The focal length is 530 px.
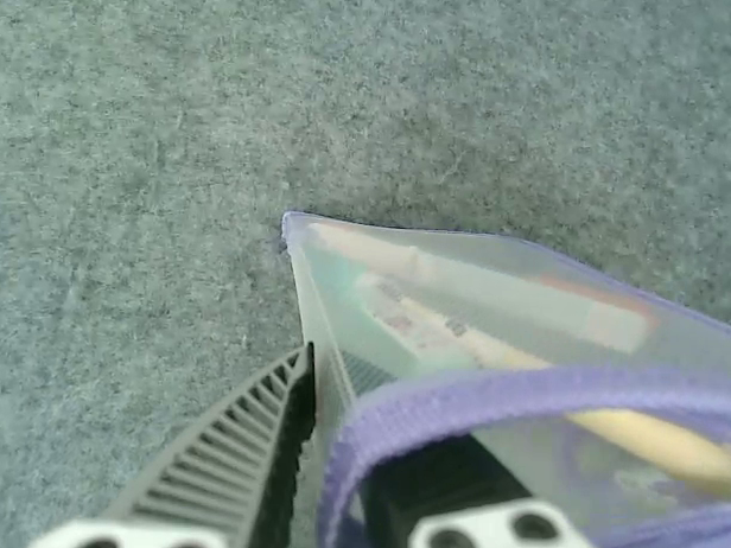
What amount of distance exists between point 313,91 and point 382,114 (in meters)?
0.039

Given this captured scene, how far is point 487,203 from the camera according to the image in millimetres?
305

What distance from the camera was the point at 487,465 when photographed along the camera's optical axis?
91mm

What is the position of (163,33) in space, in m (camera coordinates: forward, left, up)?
(0.272, 0.103, 0.122)

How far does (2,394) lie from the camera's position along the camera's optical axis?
0.242 metres

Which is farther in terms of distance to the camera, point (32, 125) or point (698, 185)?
point (698, 185)

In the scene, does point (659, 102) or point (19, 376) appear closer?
point (19, 376)

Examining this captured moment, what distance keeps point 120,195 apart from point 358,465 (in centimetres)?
21.8

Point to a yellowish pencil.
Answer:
(648,444)

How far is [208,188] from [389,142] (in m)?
0.100

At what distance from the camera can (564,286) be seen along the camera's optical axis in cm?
28.3

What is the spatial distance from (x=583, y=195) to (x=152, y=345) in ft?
0.831

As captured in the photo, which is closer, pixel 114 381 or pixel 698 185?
pixel 114 381

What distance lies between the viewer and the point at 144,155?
265mm

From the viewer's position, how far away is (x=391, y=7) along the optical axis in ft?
0.994

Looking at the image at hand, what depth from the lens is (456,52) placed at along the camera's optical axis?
31.0 centimetres

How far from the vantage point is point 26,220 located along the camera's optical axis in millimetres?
250

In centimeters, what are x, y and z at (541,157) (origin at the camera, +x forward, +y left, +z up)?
(31.6, -10.3, 6.9)
